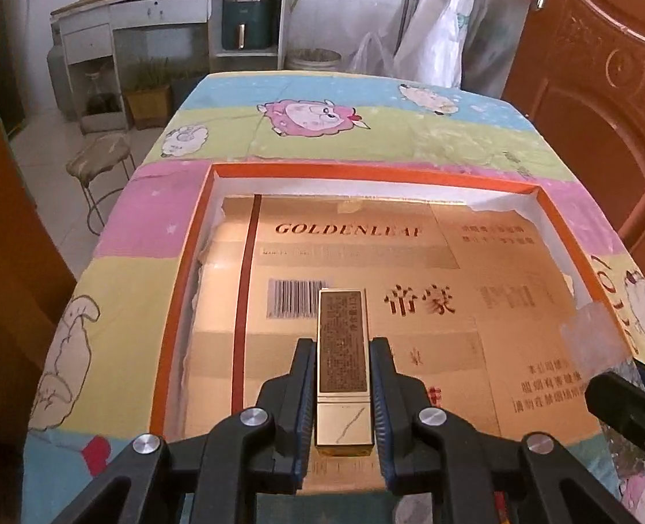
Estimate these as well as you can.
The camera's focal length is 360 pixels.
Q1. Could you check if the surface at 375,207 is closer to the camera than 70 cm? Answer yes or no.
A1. yes

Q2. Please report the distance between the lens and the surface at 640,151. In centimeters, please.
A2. 43.8 cm

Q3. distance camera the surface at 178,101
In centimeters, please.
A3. 153.9 cm

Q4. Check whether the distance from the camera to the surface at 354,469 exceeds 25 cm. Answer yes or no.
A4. no

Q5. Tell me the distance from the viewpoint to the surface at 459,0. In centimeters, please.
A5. 96.9 cm

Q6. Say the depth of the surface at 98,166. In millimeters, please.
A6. 944 mm

